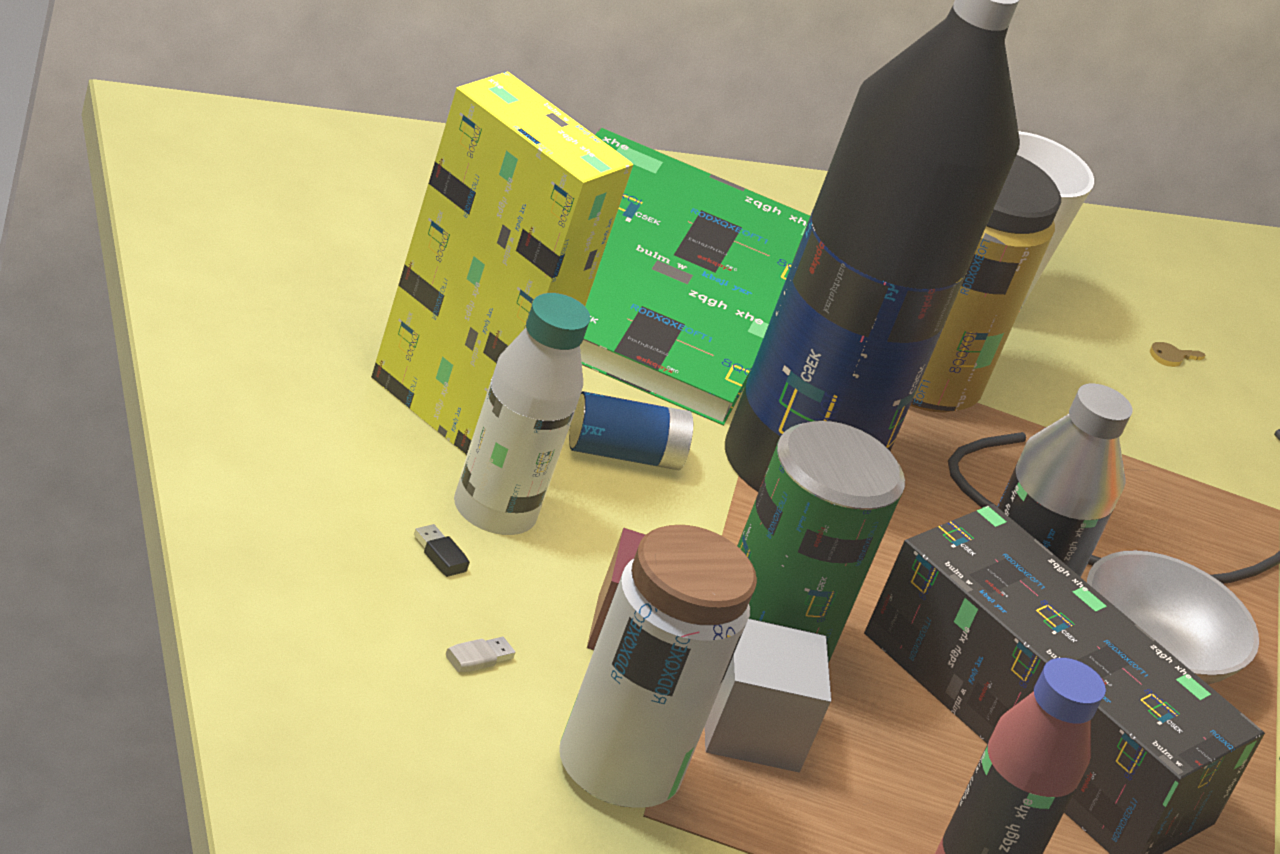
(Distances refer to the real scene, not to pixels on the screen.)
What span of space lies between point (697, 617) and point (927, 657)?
0.784ft

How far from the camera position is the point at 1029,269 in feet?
5.694

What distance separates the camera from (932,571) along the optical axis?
1.557 m

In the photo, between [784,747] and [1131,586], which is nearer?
[784,747]

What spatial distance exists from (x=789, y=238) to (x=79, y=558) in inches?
24.61

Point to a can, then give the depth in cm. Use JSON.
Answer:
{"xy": [819, 526], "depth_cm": 149.1}

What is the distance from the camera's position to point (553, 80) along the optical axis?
2020 mm

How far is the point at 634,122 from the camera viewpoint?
205.6cm

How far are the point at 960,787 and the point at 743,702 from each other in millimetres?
131

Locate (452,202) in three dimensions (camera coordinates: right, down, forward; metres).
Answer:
(-0.097, -0.116, 1.578)

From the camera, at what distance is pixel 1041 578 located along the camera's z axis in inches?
61.88

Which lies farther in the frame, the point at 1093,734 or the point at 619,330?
the point at 619,330

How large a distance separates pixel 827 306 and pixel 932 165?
4.12 inches

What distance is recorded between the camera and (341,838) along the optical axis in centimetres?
137.6

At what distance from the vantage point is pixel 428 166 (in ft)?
6.056

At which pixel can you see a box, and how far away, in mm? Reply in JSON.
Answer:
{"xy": [1031, 610], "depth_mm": 1547}

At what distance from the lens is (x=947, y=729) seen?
1.560 metres

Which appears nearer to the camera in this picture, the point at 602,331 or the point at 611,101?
the point at 602,331

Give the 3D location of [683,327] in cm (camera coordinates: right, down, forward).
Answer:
(2.5, -5.7, 175.5)
